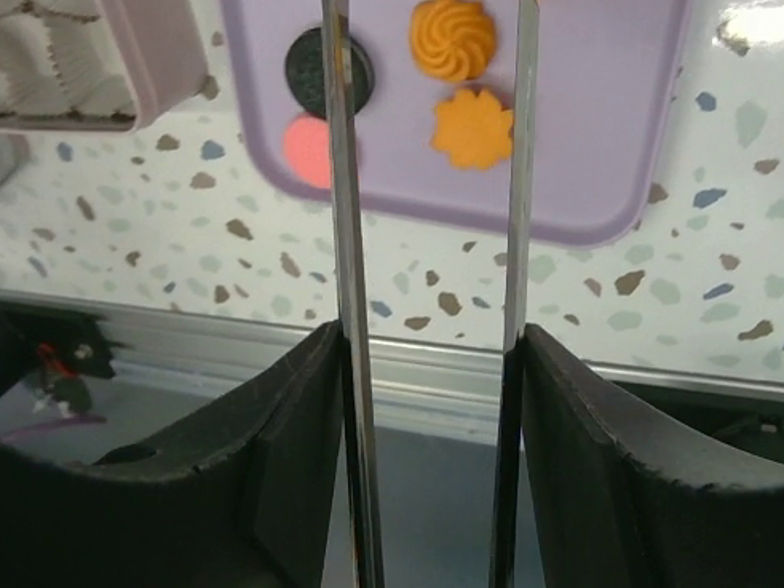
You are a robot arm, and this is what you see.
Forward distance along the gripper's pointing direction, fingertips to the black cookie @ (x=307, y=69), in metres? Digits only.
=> 0.19
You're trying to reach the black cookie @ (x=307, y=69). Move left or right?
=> left
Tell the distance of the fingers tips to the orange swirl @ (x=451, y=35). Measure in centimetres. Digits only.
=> 18
